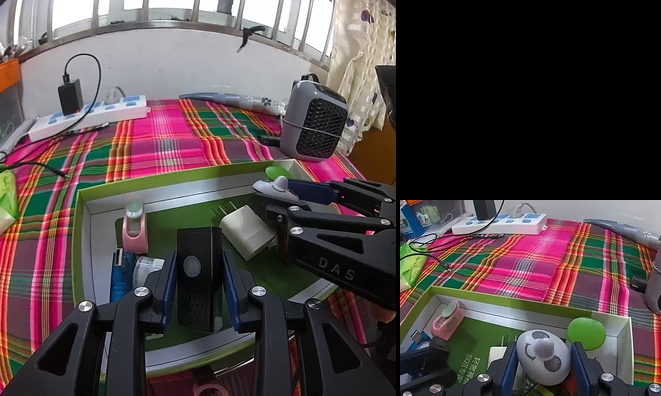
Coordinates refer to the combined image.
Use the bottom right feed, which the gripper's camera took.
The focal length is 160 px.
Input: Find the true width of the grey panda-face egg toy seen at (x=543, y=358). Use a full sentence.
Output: To fit around the grey panda-face egg toy seen at (x=543, y=358), the fingers should spread 36mm.
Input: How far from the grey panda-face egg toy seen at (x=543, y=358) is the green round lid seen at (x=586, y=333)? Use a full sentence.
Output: Taking depth into account, the green round lid seen at (x=586, y=333) and the grey panda-face egg toy seen at (x=543, y=358) are 48mm apart.
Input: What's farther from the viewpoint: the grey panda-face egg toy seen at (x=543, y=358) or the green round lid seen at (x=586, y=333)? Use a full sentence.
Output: Ranking the grey panda-face egg toy seen at (x=543, y=358) and the green round lid seen at (x=586, y=333) by depth, the farther comes out as the green round lid.
